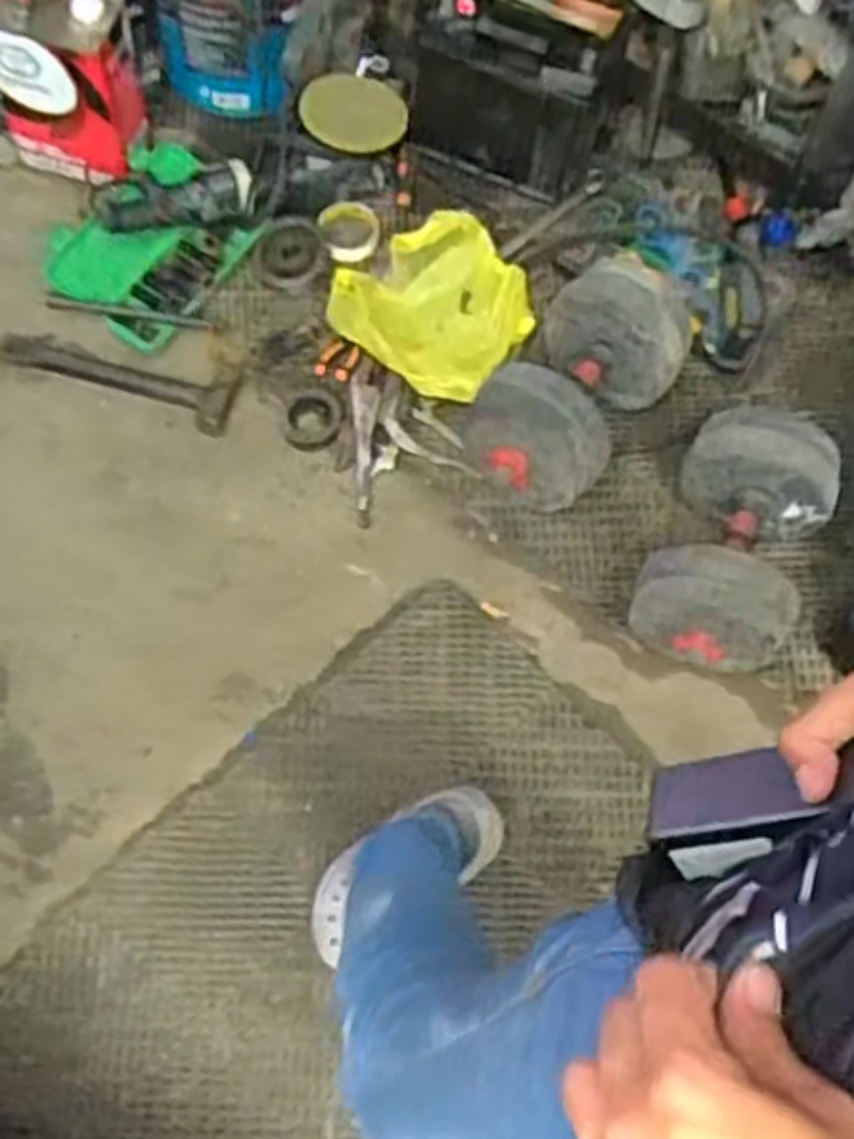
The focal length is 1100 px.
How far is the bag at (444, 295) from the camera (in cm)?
150.5
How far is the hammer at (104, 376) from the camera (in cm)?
153.2
